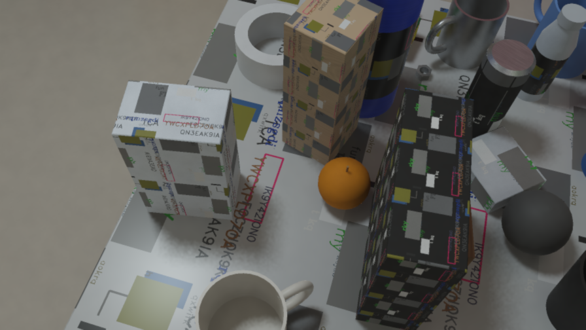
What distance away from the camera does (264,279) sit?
1.687 ft

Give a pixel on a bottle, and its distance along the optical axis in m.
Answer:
(553, 50), 0.646 m

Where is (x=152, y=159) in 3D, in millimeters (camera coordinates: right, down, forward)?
(-135, -5, 524)

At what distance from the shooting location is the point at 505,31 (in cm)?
79.2

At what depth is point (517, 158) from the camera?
0.648 metres

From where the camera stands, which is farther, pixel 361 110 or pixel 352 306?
pixel 361 110

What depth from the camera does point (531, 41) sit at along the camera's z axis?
2.495 feet

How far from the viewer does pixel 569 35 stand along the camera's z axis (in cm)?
63.0

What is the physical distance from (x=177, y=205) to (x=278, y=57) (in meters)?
0.228

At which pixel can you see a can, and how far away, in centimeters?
[498, 83], 59.6 centimeters

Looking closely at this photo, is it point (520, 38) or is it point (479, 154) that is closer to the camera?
point (479, 154)

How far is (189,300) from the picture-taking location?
580 millimetres

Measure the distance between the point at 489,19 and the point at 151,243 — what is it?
489 millimetres

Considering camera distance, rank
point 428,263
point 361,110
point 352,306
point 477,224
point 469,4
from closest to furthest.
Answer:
point 428,263 < point 352,306 < point 477,224 < point 361,110 < point 469,4

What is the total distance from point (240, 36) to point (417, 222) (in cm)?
38.8

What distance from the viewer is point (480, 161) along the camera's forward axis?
64.5 cm

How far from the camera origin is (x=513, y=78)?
1.914 ft

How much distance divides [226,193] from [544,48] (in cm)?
41.7

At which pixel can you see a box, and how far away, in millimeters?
(180, 148), 501 millimeters

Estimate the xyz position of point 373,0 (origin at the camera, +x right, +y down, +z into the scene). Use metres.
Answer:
(0.080, -0.163, 0.540)
